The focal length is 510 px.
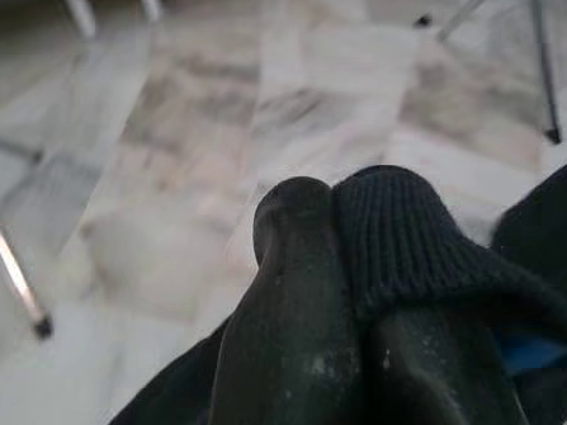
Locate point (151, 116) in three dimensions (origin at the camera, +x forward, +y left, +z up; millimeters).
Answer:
(1059, 274, 200)

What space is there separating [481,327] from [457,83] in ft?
3.52

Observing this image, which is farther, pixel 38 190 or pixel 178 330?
pixel 38 190

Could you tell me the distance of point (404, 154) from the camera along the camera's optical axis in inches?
37.33

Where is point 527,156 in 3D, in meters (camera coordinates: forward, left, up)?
(0.921, -0.451, 0.103)

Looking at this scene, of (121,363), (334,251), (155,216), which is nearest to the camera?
(334,251)

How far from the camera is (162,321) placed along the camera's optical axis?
2.658 feet

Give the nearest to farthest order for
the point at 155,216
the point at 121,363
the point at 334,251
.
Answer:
the point at 334,251
the point at 121,363
the point at 155,216

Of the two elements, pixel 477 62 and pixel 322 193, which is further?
pixel 477 62

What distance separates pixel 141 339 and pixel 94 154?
16.05 inches

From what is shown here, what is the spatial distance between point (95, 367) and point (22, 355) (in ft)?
0.40

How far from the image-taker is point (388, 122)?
3.269 ft

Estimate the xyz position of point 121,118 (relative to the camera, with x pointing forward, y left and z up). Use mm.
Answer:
(1062, 339, 196)

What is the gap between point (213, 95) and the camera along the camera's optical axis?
1.08 meters

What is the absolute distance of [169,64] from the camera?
1152 millimetres

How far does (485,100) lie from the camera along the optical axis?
1.01 meters

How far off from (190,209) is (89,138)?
0.961 ft

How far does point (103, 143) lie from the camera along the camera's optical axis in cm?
102.3

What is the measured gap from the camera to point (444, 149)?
94.7 centimetres

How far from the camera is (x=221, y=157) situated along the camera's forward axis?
3.227ft

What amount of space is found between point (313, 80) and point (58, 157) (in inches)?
21.38

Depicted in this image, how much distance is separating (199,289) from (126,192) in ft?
0.83

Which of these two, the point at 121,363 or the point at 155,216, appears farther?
the point at 155,216
